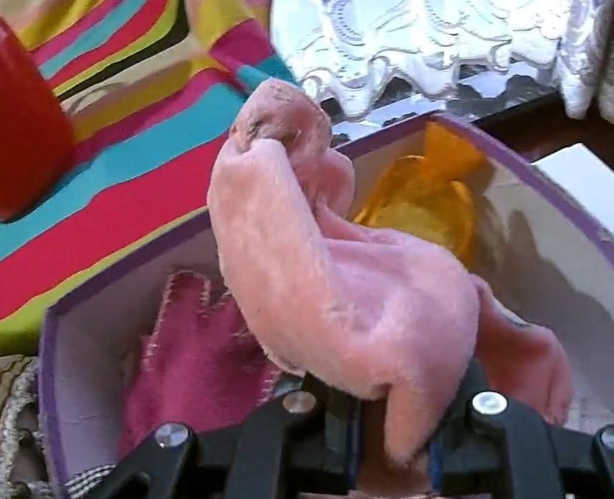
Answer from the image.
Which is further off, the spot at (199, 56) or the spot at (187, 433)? The spot at (199, 56).
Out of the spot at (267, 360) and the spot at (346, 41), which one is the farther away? The spot at (346, 41).
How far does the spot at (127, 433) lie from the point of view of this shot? ~236 millimeters.
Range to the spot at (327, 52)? ~855 millimeters.
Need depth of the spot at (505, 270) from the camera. ~268 millimeters.
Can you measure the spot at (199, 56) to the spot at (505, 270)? ~353 millimeters.
